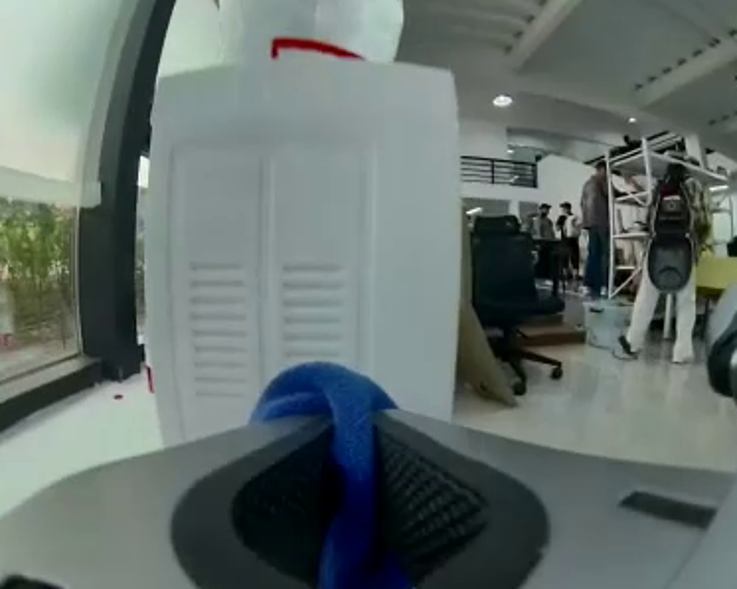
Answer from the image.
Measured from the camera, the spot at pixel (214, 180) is 0.216 m away.
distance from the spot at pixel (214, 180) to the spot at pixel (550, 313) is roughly 1.637 m
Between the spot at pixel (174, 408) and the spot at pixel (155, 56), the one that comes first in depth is the spot at pixel (174, 408).
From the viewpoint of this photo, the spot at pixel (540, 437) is 1.048 m away.
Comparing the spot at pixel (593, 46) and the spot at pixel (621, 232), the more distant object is the spot at pixel (621, 232).
